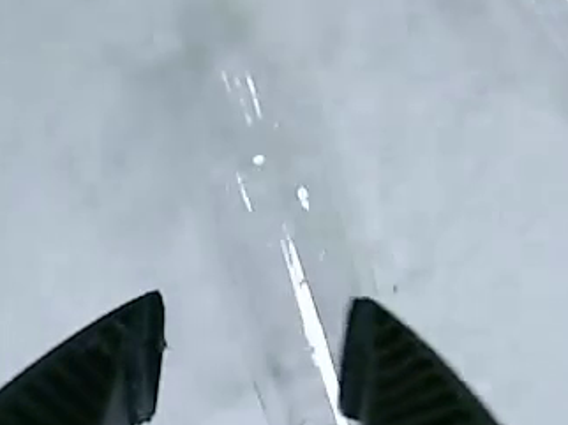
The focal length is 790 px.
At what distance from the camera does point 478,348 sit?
0.866ft

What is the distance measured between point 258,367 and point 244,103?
0.274 ft

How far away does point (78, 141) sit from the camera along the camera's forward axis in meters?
0.230

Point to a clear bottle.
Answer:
(276, 240)

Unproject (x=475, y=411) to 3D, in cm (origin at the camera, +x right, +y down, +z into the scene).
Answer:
(2.5, 2.6, 10.7)

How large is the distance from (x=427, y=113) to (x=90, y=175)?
103 millimetres

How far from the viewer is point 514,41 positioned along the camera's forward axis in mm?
248

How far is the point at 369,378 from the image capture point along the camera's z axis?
0.116m

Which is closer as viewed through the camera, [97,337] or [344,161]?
[97,337]

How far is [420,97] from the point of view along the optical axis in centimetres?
24.5

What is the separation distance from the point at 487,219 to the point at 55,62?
14.0 cm

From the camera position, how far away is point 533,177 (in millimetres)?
259

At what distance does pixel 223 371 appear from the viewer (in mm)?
250

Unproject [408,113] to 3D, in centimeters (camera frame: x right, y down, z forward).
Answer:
(3.7, -3.0, 24.5)

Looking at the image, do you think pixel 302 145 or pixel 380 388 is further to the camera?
pixel 302 145

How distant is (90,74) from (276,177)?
6.2 centimetres

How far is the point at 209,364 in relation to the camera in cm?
24.9
